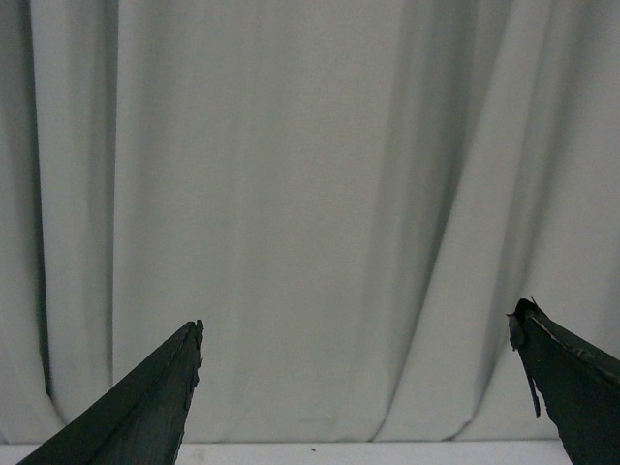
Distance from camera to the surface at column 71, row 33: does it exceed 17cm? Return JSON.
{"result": true}
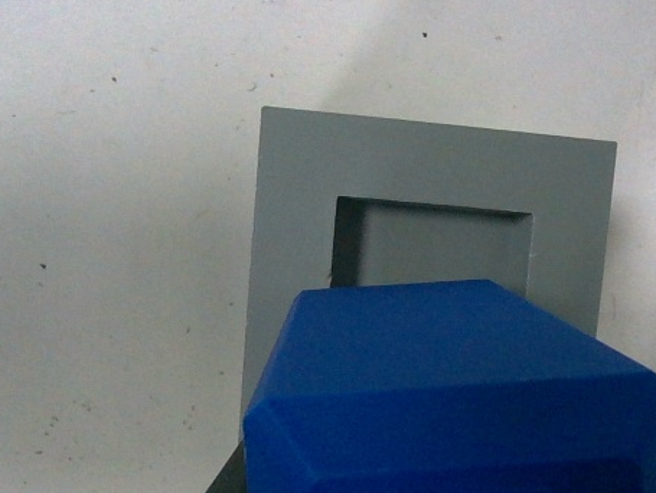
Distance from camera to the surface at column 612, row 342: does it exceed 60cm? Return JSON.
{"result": false}
